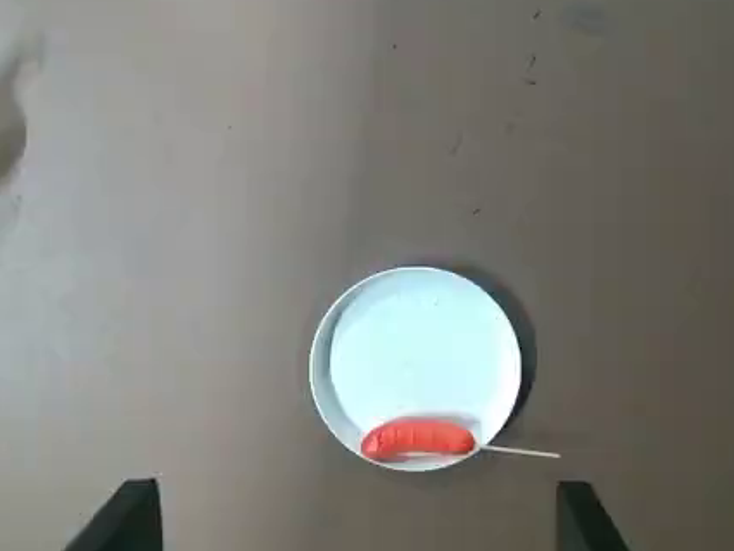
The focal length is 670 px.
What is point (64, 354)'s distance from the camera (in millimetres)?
617

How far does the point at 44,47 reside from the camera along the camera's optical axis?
575 millimetres

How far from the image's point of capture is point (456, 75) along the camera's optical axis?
56.0cm

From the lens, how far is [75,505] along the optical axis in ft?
2.10

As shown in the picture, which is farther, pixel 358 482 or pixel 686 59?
pixel 358 482

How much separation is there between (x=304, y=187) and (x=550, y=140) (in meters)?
0.21

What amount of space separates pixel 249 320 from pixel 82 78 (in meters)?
0.25

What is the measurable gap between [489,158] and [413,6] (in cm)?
14.3

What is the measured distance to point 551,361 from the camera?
23.42 inches

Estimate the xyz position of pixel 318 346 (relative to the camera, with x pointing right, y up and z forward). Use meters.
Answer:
(-0.042, -0.061, 0.590)

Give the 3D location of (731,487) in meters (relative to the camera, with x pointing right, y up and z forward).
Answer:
(0.336, -0.196, 0.604)

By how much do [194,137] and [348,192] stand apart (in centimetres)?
14.1

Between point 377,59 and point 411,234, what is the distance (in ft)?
0.50

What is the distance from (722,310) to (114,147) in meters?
0.55

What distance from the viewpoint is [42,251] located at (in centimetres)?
60.3

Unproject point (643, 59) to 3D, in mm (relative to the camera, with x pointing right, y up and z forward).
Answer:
(235, 184, 550)

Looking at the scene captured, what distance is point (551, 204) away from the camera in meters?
0.57

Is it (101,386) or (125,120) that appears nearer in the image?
(125,120)

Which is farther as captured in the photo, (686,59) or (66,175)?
(66,175)

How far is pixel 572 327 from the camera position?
1.933ft

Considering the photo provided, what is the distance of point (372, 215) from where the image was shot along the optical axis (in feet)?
1.91
